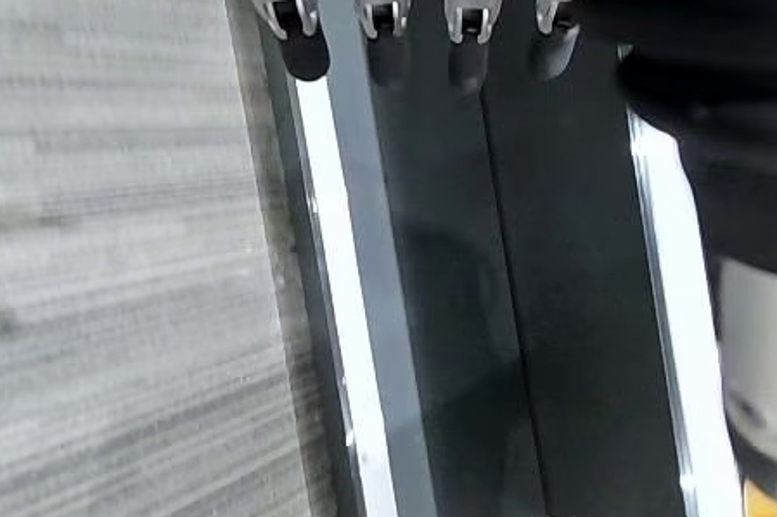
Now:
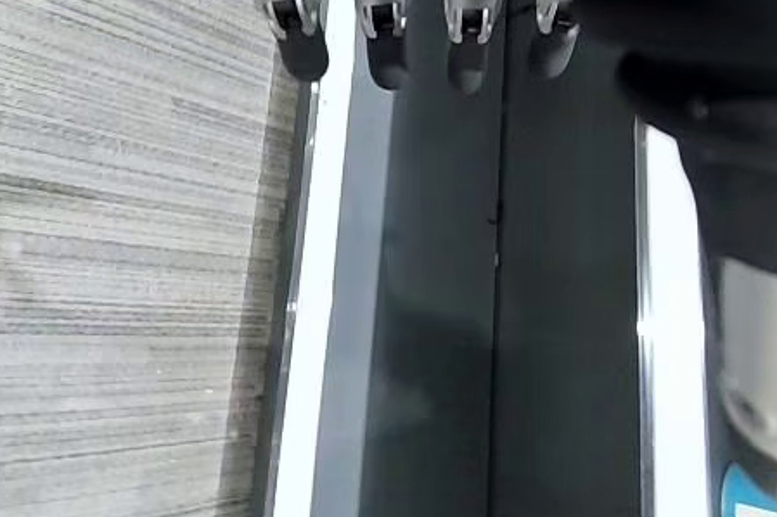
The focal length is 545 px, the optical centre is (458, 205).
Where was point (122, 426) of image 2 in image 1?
[181, 288]
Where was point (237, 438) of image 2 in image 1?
[285, 285]
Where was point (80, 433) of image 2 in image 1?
[146, 299]
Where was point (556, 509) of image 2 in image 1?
[575, 283]
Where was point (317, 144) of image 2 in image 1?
out of view
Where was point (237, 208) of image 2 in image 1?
[222, 78]
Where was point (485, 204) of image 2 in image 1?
hidden
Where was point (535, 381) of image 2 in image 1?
[538, 184]
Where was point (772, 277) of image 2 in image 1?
on the gripper
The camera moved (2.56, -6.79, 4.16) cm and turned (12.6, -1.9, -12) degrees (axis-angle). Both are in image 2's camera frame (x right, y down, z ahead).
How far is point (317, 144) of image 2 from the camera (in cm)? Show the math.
In image 1: out of view, so can't triangulate
Estimated depth ≈ 63.5 cm
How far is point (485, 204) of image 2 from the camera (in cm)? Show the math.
In image 1: hidden, so can't triangulate
Estimated depth ≈ 82.9 cm
